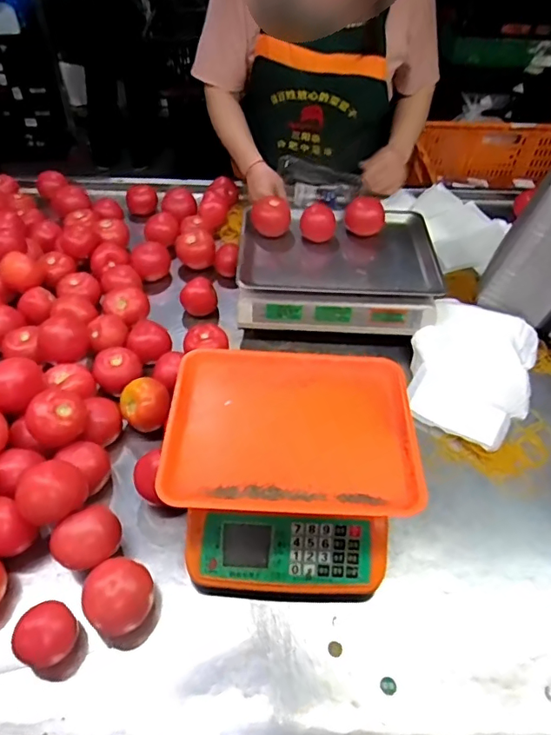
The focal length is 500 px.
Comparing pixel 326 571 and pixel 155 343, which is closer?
pixel 326 571

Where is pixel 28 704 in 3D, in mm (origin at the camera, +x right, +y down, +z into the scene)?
(-259, 353, 528)

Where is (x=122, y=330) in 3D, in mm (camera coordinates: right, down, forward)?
(-257, -62, 849)

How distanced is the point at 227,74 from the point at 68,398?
32.30 inches

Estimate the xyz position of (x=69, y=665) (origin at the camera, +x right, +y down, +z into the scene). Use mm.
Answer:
(-228, 330, 557)

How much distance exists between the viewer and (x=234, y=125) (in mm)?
1127

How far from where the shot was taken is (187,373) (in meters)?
0.68

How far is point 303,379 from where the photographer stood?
68.4 centimetres

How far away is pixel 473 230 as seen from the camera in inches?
45.25

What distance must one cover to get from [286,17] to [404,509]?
1083 mm

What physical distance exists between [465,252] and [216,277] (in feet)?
1.76

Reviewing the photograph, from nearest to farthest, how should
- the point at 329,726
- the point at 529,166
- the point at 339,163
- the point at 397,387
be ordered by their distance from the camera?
the point at 329,726 → the point at 397,387 → the point at 339,163 → the point at 529,166

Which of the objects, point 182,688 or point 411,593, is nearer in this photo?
point 182,688

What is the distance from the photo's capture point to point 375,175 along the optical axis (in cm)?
111.9

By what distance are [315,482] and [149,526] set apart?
239 mm

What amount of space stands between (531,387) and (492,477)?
0.19 meters

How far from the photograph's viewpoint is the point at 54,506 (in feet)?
1.90

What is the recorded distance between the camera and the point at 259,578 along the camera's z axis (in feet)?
1.92

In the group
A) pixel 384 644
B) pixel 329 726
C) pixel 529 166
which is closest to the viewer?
pixel 329 726

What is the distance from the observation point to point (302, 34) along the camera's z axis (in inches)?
43.33

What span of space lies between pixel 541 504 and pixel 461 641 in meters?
0.23

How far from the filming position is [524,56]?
1.62 metres

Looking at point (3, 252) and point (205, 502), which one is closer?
point (205, 502)
